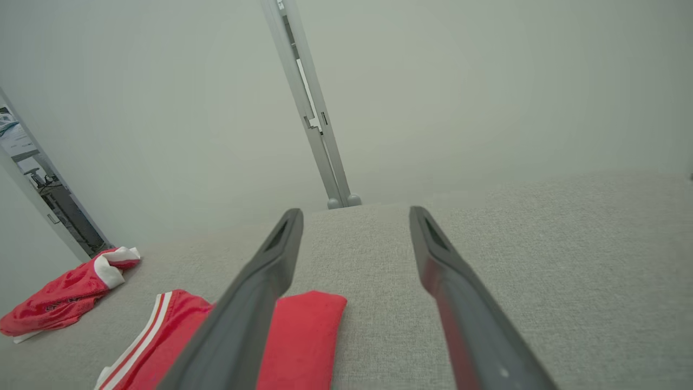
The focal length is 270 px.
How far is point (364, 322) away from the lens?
0.251m

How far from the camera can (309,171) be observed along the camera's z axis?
0.818 meters

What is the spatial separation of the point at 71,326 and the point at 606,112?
3.708ft

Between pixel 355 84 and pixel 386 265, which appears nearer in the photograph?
pixel 386 265

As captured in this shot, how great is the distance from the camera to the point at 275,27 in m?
0.660

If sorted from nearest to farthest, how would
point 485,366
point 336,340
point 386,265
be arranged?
point 485,366 → point 336,340 → point 386,265

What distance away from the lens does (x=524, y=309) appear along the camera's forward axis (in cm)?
22.1

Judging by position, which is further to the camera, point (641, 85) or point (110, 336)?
point (641, 85)

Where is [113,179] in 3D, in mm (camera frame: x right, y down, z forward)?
(-834, -53, 933)

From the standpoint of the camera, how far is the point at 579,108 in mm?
625

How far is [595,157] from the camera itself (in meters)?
0.666

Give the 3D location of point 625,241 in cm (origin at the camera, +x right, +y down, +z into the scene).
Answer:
(27.6, 4.7, 25.6)

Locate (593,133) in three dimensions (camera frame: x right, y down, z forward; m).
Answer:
(0.606, -0.148, 0.643)

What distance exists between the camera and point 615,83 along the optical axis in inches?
23.24

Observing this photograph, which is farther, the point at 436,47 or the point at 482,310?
the point at 436,47

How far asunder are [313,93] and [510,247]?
1.960 feet

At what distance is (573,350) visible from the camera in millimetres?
185

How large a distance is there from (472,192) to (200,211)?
2.915 feet

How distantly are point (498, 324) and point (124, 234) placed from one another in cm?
135.3

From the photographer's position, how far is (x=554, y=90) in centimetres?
61.8

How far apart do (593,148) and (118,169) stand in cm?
144.4

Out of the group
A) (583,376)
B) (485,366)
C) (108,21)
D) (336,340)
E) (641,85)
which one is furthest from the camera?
(108,21)

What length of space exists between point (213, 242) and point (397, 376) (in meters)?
0.408
